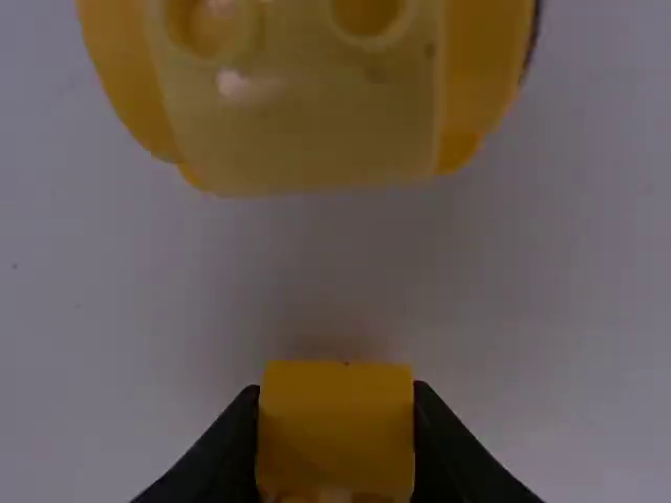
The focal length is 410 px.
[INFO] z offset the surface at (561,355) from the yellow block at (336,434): 2.4cm
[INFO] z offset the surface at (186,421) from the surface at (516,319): 2.2cm
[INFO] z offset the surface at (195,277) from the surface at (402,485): 2.1cm
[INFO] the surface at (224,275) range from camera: 9.9cm
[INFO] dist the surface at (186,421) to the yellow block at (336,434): 6.3cm
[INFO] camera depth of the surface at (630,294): 9.4cm
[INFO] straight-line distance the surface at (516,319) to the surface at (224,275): 7.1cm
